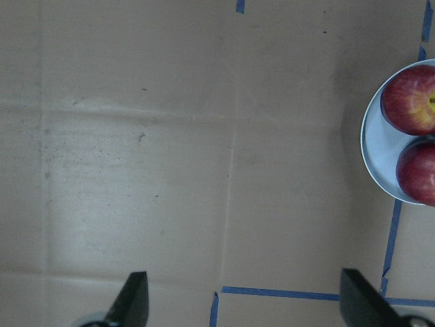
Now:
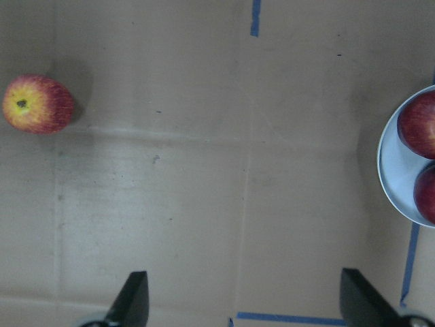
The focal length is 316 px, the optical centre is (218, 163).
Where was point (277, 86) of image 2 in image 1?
[262, 63]
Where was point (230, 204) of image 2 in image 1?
[216, 181]
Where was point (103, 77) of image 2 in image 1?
[88, 54]
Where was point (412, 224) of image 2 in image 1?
[395, 201]
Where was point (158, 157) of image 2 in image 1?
[143, 135]
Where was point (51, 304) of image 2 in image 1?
[41, 280]
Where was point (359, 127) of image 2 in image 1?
[343, 105]
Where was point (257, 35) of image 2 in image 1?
[242, 12]
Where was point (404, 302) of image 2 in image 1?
[385, 277]
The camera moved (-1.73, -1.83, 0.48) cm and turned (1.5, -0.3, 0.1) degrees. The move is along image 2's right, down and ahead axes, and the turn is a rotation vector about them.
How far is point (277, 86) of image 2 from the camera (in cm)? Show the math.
Same point in image 1: (262, 63)
Lens distortion: small
Without the rotation = (262, 63) rotated by (-1.5, 0.3, -0.1) degrees = (263, 72)
Parallax in x = 263 - 277 = -14 px
Pixels from centre = 263 - 218 = 45 px
Depth = (focal length * move right - pixels from centre * move ahead) / parallax = (316 * (-1.73) - 45 * 0.48) / (-14) = (-546.68 - 21.6) / (-14) = -568.28 / (-14) = 40.6 cm
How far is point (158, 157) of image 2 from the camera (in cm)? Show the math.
Same point in image 1: (143, 135)
Lens distortion: small
Without the rotation = (143, 135) rotated by (-1.5, 0.3, -0.1) degrees = (145, 143)
Parallax in y = 143 - 157 = -14 px
Pixels from centre = 143 - 163 = -20 px
Depth = (focal length * move down - pixels from centre * move ahead) / parallax = (316 * (-1.83) - (-20) * 0.48) / (-14) = (-578.28 - (-9.6)) / (-14) = -568.68 / (-14) = 40.6 cm
